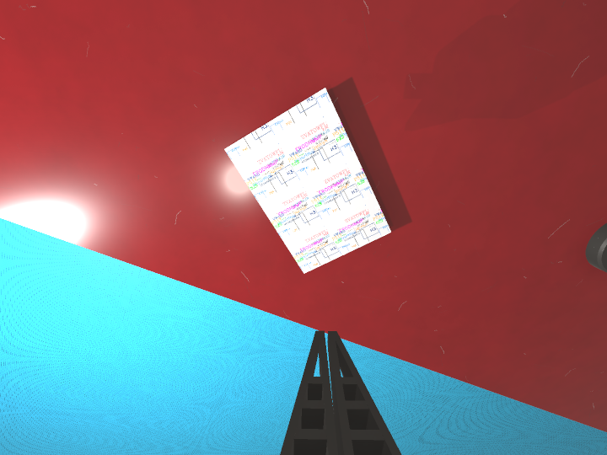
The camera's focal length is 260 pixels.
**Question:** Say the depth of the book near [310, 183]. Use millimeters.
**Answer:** Its depth is about 336 millimeters.

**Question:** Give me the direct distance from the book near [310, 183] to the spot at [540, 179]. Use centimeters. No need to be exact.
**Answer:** 32 centimeters or so.

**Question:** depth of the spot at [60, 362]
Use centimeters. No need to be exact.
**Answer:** Maybe 149 centimeters.

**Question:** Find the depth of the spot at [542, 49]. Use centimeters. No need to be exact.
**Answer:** Close to 30 centimeters.

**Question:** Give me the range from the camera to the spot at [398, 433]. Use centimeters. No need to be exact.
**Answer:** Depth: 176 centimeters.

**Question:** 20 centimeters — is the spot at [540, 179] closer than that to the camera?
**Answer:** no

